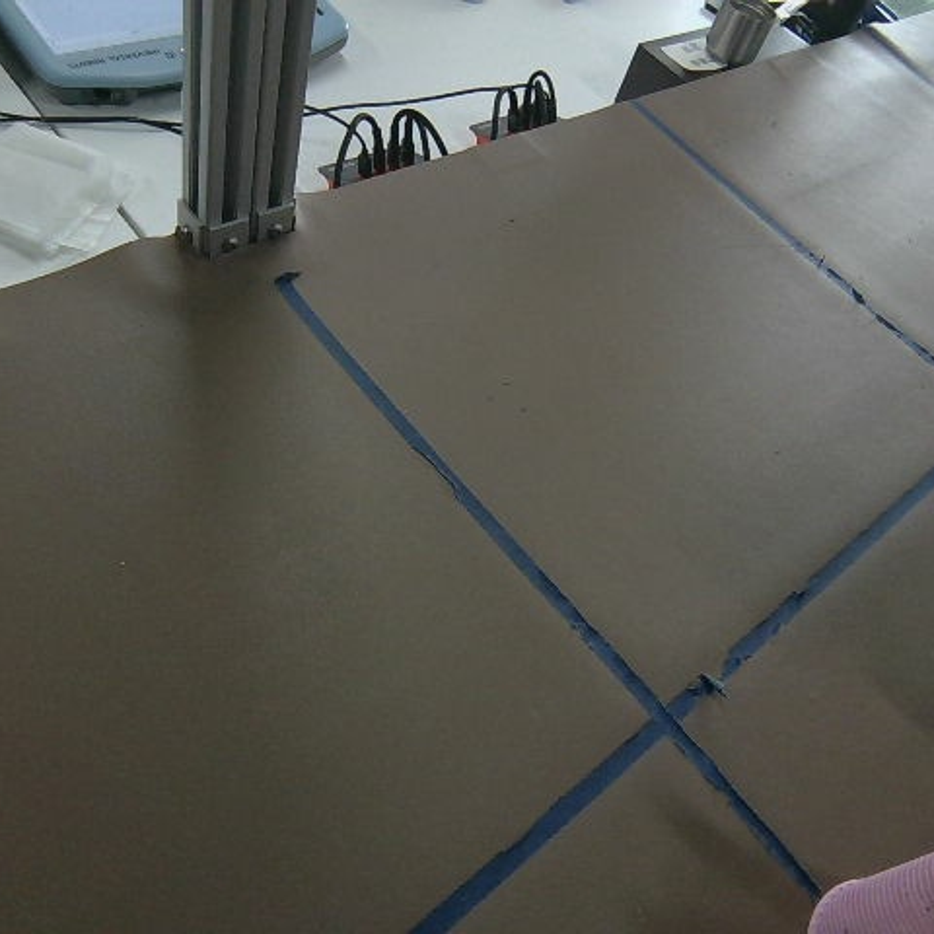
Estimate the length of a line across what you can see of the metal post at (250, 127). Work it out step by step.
Actual span ≈ 6.6 cm
Edges: (183, 126), (300, 129)
Span in the image = √((300 - 183)² + (129 - 126)²) = 117 px
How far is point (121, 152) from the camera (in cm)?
73.9
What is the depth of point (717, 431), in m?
0.582
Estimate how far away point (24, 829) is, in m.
0.355
